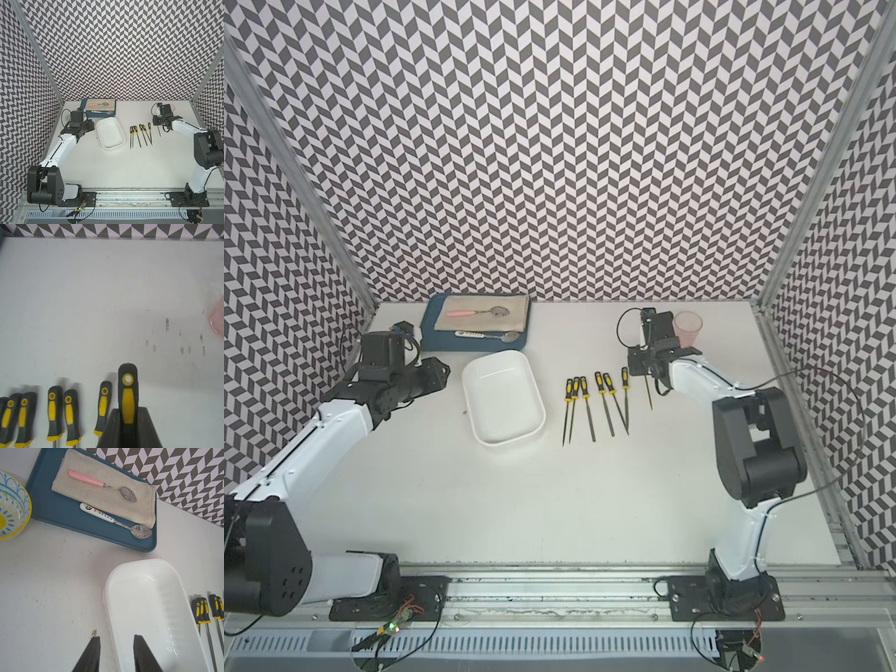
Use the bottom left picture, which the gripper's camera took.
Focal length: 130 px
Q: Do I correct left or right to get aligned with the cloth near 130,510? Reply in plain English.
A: Relative to the gripper, the cloth near 130,510 is on the right.
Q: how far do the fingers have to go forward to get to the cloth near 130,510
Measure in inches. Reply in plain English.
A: Along the tool axis, the cloth near 130,510 sits beyond the tool tip by 12.1 in.
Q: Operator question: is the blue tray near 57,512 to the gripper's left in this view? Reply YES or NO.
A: YES
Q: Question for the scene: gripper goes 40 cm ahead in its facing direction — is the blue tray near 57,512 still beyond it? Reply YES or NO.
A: NO
